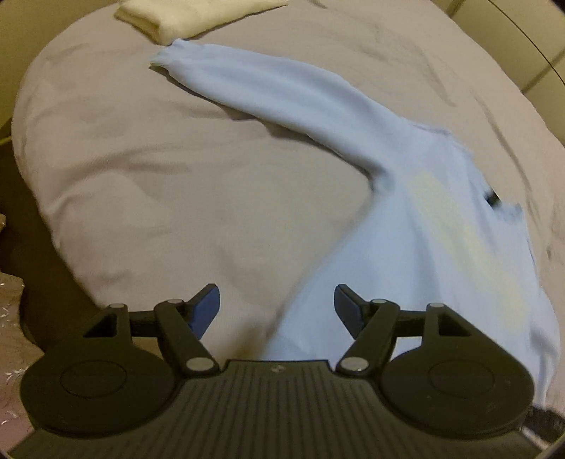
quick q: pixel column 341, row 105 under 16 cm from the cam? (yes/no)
no
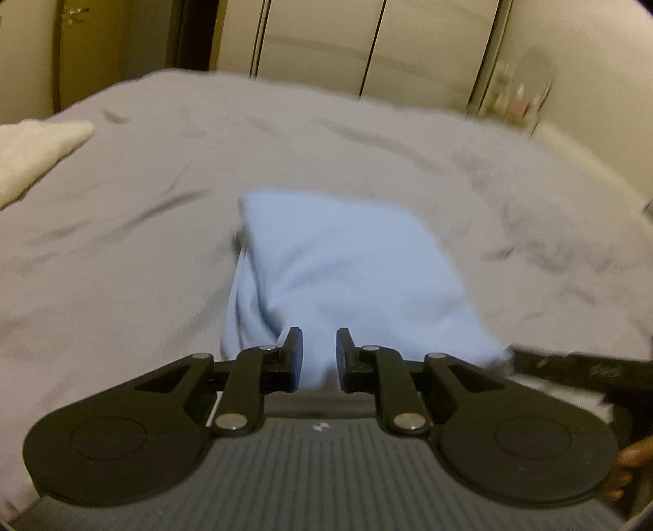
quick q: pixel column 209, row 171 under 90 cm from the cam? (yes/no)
yes
